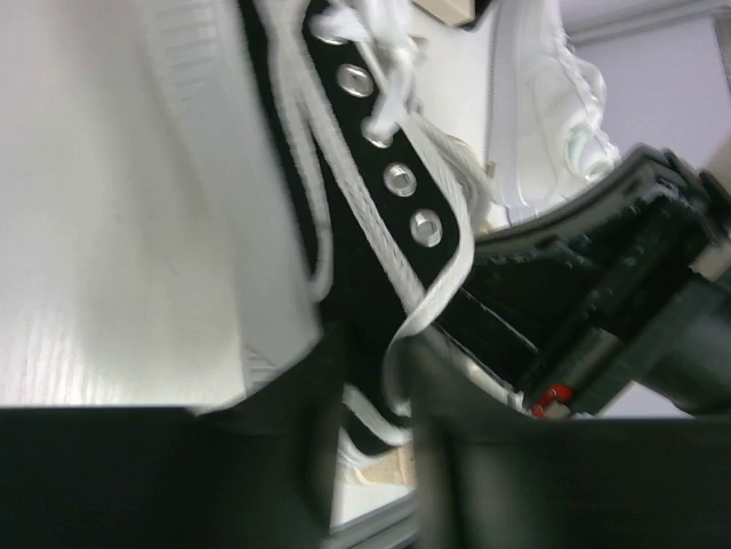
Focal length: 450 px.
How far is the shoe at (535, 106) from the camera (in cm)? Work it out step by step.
Physical size ≈ 13.3 cm
Edge pixels: (489, 115), (606, 93)
Size in the image = sqrt((606 - 489)^2 + (115 - 93)^2) = 119 px
Distance from the camera = focal length * physical size / size in the image = 450 * 13.3 / 119 = 50.3 cm
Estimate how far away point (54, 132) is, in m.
0.183
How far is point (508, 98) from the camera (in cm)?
51.4
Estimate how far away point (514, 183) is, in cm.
51.4
